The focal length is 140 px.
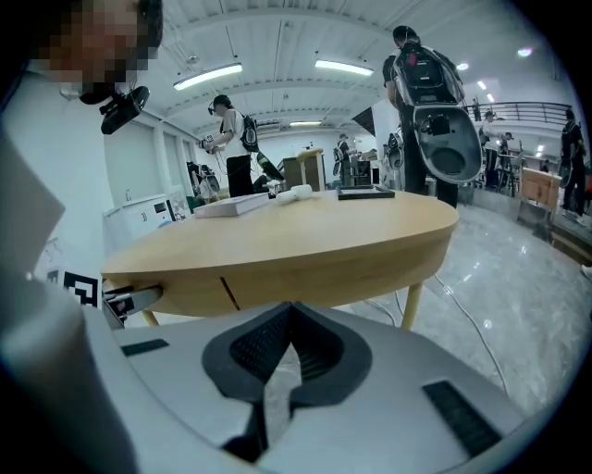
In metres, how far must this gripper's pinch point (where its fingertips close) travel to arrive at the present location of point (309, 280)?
0.08

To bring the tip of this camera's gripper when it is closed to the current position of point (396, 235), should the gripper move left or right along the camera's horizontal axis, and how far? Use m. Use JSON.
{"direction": "right", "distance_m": 0.123}

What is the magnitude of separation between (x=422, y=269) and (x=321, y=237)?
197mm

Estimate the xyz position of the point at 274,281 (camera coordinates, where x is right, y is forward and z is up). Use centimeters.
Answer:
(-2.8, 18.4, -6.5)

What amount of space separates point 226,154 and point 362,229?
159.2 cm

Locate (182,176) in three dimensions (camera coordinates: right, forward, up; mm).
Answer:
(-3291, 3306, 1691)

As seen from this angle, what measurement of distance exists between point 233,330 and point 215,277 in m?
0.09

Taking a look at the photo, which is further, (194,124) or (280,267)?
(194,124)

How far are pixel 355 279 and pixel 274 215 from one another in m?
0.21

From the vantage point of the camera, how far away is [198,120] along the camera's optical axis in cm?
295.2

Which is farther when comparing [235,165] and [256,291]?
[235,165]

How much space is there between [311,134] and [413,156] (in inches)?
185.53

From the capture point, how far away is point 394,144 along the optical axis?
218.5 centimetres

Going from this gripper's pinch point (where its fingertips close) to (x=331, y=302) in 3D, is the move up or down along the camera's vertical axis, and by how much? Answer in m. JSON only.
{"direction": "down", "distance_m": 0.053}

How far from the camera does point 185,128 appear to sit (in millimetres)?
2936

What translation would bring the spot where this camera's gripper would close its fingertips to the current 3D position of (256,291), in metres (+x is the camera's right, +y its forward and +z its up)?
(-0.047, 0.083, -0.029)

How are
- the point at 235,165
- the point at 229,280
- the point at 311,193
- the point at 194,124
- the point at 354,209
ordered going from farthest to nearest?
the point at 194,124 → the point at 235,165 → the point at 311,193 → the point at 354,209 → the point at 229,280

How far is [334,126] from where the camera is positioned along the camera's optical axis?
448.1cm

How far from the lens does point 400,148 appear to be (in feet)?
6.90

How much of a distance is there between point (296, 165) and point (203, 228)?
1.36m

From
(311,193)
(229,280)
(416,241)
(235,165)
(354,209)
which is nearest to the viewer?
(416,241)

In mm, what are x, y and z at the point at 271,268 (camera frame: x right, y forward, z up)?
(-23, 138, -36)

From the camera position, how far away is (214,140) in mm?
1160

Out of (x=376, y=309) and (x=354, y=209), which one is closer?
(x=354, y=209)

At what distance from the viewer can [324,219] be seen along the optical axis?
22.7cm

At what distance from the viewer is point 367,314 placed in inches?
19.06

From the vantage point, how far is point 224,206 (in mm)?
380
